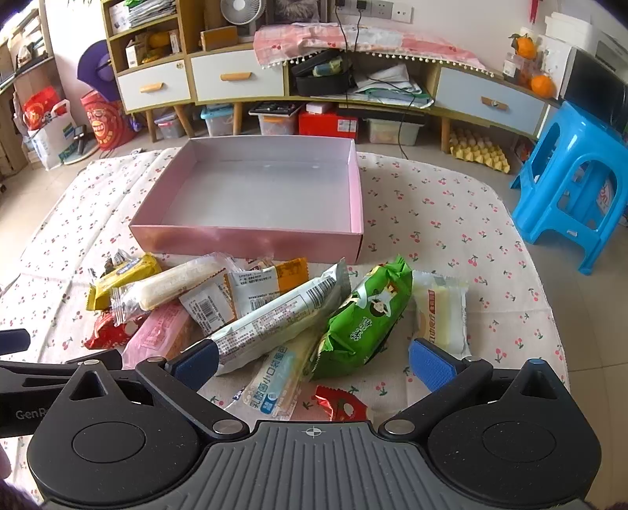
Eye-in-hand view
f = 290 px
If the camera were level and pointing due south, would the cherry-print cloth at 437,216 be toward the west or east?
West.
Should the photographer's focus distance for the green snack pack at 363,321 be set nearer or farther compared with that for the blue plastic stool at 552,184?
Nearer.
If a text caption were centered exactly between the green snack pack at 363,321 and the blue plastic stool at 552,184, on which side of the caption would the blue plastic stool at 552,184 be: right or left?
Right.
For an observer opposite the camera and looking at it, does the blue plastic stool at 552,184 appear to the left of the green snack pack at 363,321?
Yes.
